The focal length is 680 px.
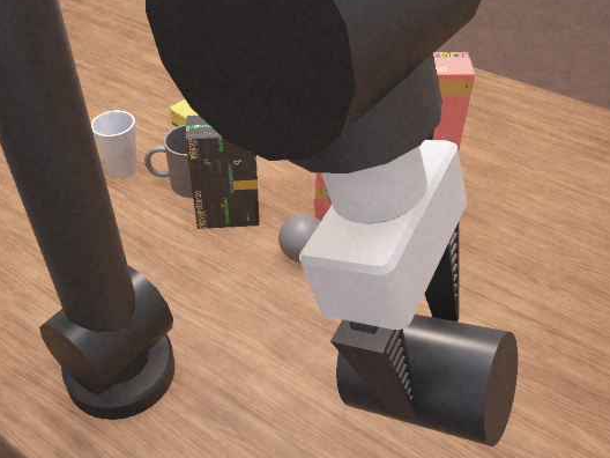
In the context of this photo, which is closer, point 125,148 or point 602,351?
point 602,351

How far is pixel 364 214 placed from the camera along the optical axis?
35.0cm

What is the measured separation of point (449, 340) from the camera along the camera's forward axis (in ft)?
1.421

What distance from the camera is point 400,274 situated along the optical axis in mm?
339

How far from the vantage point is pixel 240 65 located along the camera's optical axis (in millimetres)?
274

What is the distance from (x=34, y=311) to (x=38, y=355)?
0.257ft

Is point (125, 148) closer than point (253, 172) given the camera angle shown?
No

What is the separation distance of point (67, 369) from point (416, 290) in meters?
0.574

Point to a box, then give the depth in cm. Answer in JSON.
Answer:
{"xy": [221, 178], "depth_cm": 99.0}

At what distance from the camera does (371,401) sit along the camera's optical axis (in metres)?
0.453

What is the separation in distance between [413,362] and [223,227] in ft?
2.167

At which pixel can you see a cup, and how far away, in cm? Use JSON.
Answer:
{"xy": [117, 145], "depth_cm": 108.3}

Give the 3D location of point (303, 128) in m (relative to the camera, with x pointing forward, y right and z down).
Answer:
(0.274, -0.001, -0.040)

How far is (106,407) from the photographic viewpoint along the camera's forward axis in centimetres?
79.6

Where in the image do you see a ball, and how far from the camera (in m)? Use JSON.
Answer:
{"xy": [296, 234], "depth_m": 0.962}

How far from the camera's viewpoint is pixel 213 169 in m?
0.976

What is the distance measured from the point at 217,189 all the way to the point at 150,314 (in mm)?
275

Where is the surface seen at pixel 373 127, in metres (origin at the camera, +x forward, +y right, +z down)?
(0.299, 0.030, -0.044)

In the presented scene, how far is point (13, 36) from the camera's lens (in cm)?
49.8

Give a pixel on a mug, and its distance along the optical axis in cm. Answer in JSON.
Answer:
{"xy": [449, 379], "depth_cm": 42.0}
